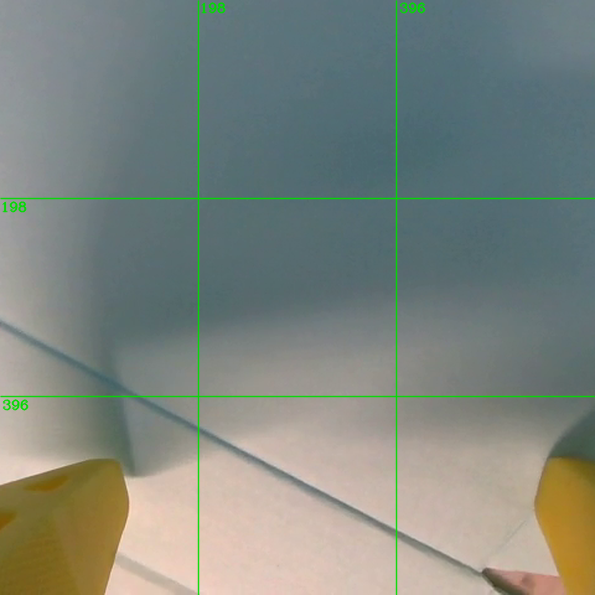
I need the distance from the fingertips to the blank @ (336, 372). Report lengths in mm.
22 mm.
